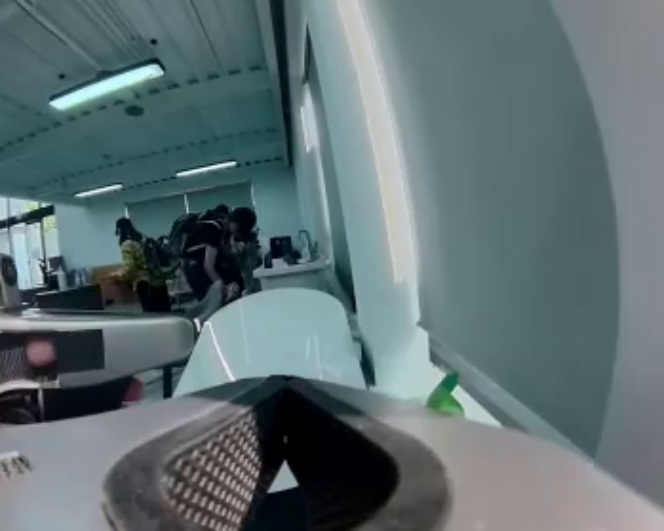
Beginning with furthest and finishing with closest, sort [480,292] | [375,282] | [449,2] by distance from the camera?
[375,282]
[480,292]
[449,2]

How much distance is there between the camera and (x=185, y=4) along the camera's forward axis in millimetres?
1476

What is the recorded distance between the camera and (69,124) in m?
2.390

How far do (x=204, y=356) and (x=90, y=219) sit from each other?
4.660 meters

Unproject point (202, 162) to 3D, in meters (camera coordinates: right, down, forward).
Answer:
(-2.092, -1.683, 4.199)

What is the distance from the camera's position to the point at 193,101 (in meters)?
2.626

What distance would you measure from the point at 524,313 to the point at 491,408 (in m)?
0.413

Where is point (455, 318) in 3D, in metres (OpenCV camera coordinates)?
(0.310, 0.134, 0.710)

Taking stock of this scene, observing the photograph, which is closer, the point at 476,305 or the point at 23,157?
the point at 476,305

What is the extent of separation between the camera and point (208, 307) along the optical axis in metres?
1.452

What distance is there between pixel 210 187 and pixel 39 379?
4861 millimetres

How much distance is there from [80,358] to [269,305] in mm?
1405

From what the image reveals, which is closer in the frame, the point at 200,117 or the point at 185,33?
the point at 185,33

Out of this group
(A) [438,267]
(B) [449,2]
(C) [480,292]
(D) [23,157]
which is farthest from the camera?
(D) [23,157]

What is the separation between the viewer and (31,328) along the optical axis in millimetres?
79

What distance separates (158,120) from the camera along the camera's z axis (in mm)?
3114

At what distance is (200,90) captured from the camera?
2599mm

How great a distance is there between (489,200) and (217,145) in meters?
4.684

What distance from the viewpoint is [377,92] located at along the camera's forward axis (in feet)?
2.853

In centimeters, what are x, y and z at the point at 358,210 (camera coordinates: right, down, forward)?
(8.9, -17.8, 92.9)

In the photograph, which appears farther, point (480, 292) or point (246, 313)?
point (246, 313)

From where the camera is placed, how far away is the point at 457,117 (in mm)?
522

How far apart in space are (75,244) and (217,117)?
3.418m
